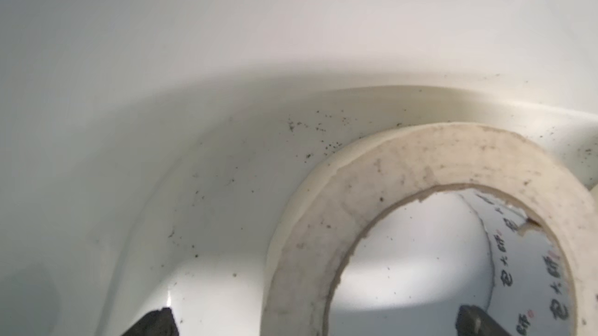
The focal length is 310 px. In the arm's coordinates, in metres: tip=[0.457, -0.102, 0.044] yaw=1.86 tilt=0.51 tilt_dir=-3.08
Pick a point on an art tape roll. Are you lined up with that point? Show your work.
Art tape roll: pixel (555, 297)
Where the gripper would land: (318, 301)
Error right in the image ≈ 0.083 m
Error up in the image ≈ -0.006 m
Image right, in the arm's axes = (cos(yaw), sin(yaw)) = (cos(1.86), sin(1.86)) = (-0.285, 0.958)
Image up, in the arm's axes = (-sin(yaw), cos(yaw)) = (-0.958, -0.285)
Move = error right × image right + error up × image up = 0.083 × (-0.285, 0.958) + (-0.006) × (-0.958, -0.285) = (-0.018, 0.081) m
New position = tip + move = (0.457, -0.102) + (-0.018, 0.081) = (0.439, -0.021) m
Length of the move = √((-0.018)² + 0.081²) = 0.083 m
Lined up (within 0.02 m)? 0.083 ≥ 0.02, so no
